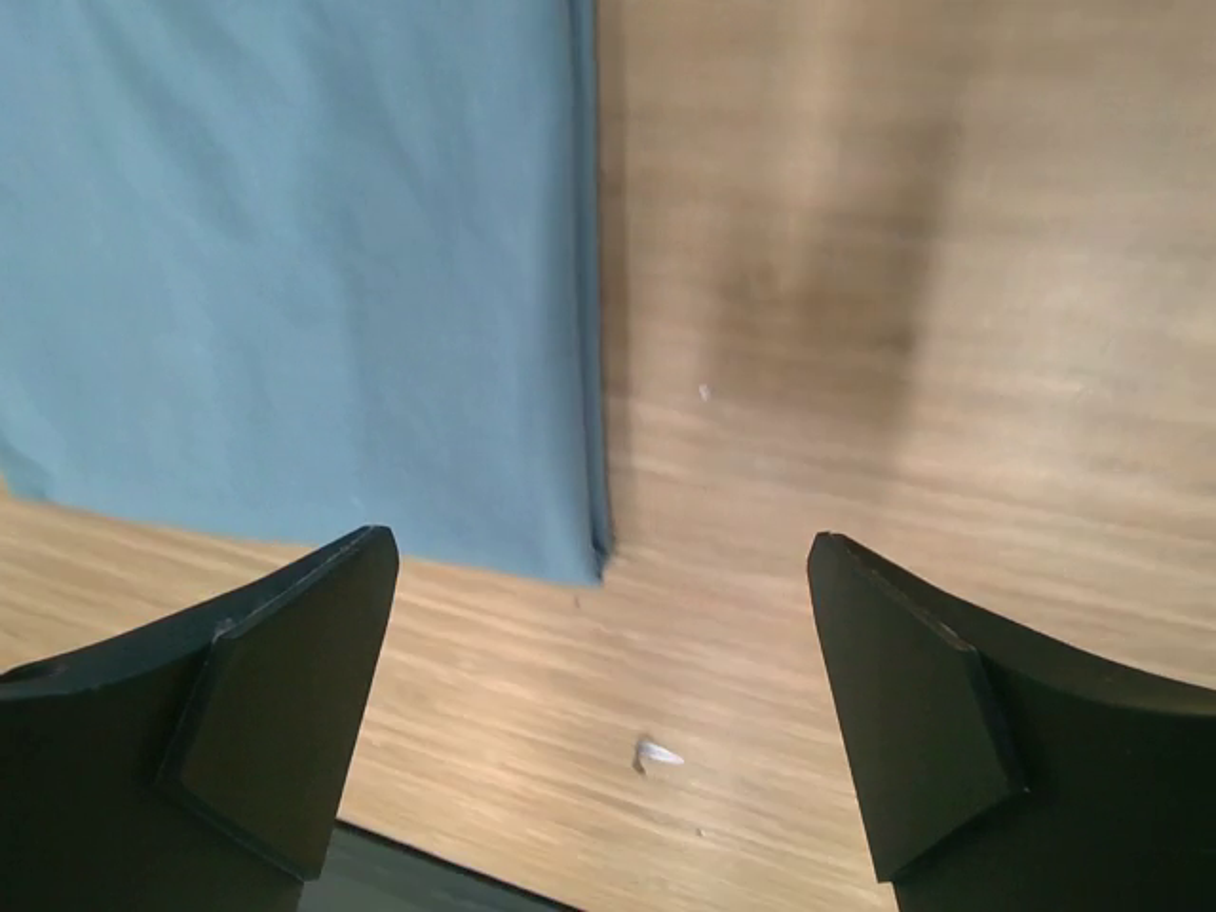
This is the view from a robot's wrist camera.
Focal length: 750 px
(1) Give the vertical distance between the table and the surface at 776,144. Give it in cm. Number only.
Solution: 0.0
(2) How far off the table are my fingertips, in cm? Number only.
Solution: 6.4
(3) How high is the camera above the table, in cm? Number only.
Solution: 18.7
